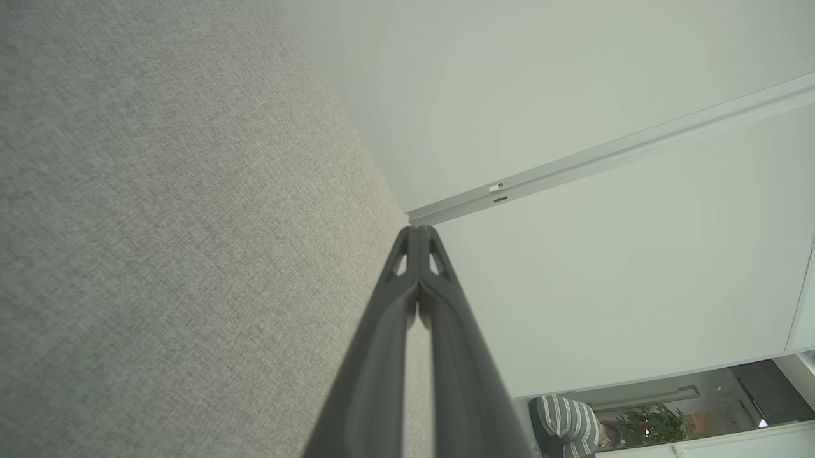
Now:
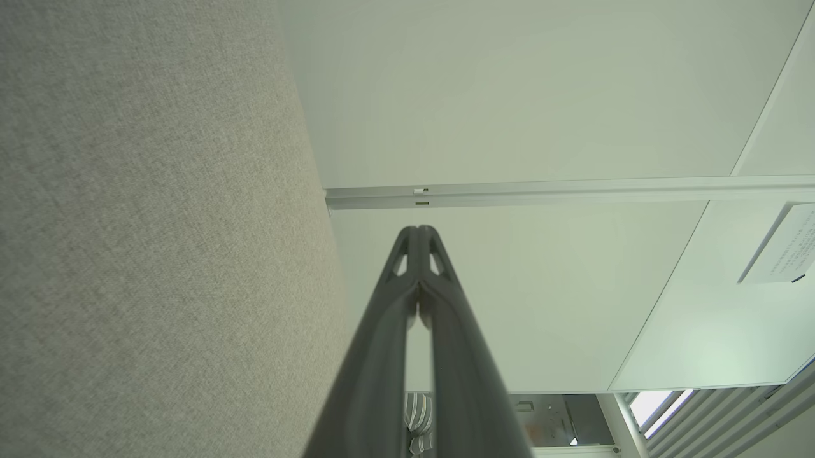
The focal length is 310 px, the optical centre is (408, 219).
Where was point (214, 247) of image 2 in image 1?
[332, 281]
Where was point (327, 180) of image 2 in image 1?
[405, 205]
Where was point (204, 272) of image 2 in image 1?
[330, 302]
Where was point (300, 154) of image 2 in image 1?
[376, 187]
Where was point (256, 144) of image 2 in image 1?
[341, 190]
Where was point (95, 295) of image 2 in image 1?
[262, 333]
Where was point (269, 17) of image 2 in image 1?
[321, 85]
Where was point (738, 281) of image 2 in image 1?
out of view
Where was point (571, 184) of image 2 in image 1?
[660, 129]
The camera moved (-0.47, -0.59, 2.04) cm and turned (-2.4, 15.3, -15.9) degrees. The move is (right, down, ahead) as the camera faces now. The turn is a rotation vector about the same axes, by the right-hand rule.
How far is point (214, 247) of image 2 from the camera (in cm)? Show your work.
In image 1: (332, 281)
Lens distortion: small
Without the rotation = (332, 281) rotated by (2.4, -15.3, 15.9) degrees = (223, 236)
Shift in y = 236 - 247 = -11 px
Pixels from centre = 236 - 219 = 17 px
Depth = (focal length · move down - pixels from centre · move ahead) / shift = (310 · (-0.59) - 17 · 2.04) / (-11) = (-182.9 - 34.68) / (-11) = -217.58 / (-11) = 19.8 cm
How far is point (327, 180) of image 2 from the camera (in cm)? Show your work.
In image 1: (405, 205)
Lens distortion: small
Without the rotation = (405, 205) rotated by (2.4, -15.3, 15.9) degrees = (327, 179)
Shift in y = 179 - 180 = -1 px, too small to triangulate
Depth ≈ 76.4 cm
